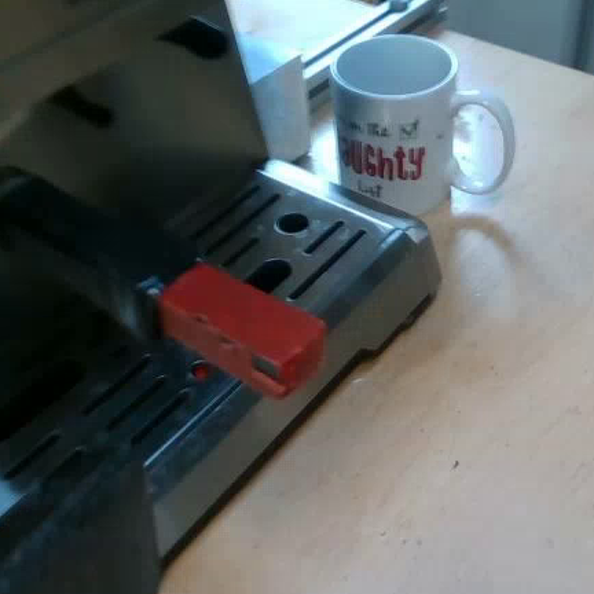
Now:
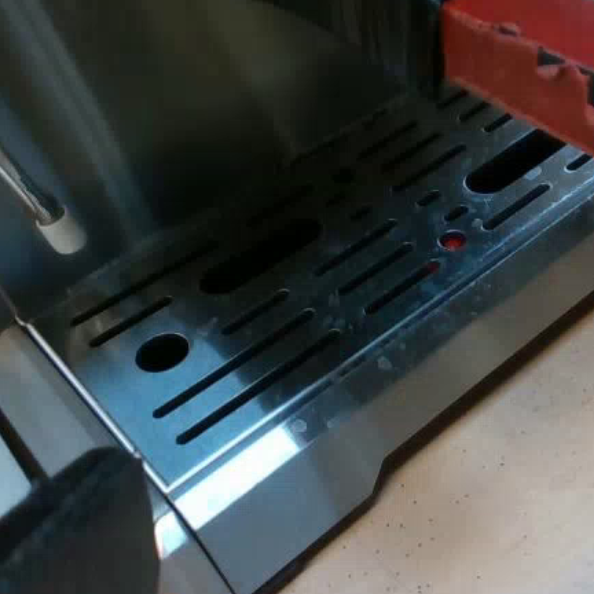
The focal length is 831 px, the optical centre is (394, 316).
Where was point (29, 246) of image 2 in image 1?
out of view
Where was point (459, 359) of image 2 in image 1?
[213, 470]
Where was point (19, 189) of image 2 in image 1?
out of view
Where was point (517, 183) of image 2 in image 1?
hidden
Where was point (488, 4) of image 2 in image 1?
[186, 295]
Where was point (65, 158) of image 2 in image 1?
out of view
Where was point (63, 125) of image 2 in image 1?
out of view
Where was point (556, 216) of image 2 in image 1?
hidden
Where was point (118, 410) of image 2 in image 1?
out of view
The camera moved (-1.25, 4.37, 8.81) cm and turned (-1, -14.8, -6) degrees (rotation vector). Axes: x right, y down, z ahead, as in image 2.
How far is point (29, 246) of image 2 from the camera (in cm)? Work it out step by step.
Same point in image 1: out of view, so can't triangulate
Depth ~ 31.1 cm
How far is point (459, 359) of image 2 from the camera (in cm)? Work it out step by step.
Same point in image 1: (213, 470)
Lens distortion: small
Without the rotation = (213, 470) rotated by (1, 14.8, 6) degrees = (416, 443)
Disparity in y = 443 - 359 = 84 px
Pixels from centre = 443 - 316 = 127 px
Depth = (focal length * move down - pixels from centre * move ahead) / disparity = (831 * 4.37 - 127 * 8.81) / 84 = (3631.47 - 1118.87) / 84 = 2512.6 / 84 = 29.9 cm
